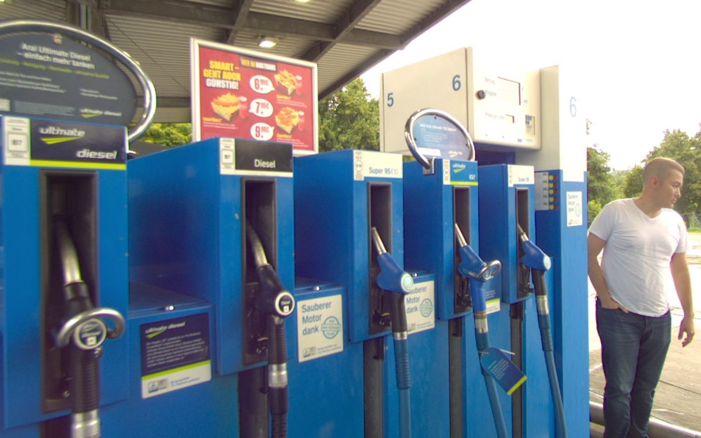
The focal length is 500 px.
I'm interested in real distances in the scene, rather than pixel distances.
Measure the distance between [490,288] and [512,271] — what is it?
2541 mm

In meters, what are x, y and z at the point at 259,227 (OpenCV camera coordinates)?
(-0.33, 0.03, 1.80)

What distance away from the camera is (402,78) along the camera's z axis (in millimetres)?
2201

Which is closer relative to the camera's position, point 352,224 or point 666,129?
point 352,224

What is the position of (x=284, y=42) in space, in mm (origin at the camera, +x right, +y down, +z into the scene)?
(-181, -467, 1363)

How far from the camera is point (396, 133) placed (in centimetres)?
161

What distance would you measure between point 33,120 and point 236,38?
1385mm

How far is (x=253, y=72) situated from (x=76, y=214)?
22.4 inches

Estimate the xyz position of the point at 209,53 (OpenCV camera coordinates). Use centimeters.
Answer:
(-39, -45, 139)

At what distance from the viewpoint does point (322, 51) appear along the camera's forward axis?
145 centimetres

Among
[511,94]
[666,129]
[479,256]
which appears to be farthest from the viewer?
[666,129]

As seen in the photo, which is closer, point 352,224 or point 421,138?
point 421,138

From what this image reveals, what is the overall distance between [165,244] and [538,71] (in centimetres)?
175

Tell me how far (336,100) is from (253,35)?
0.35 meters

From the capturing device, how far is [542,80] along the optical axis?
228 cm

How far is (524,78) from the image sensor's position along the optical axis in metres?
2.02

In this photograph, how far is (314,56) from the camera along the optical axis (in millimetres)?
1583

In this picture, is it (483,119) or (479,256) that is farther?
(479,256)

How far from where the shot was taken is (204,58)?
4.78ft

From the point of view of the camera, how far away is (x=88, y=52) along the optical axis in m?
1.03

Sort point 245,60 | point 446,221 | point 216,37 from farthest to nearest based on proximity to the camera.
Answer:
1. point 446,221
2. point 245,60
3. point 216,37

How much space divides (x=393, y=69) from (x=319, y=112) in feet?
2.05

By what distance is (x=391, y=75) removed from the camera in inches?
86.9
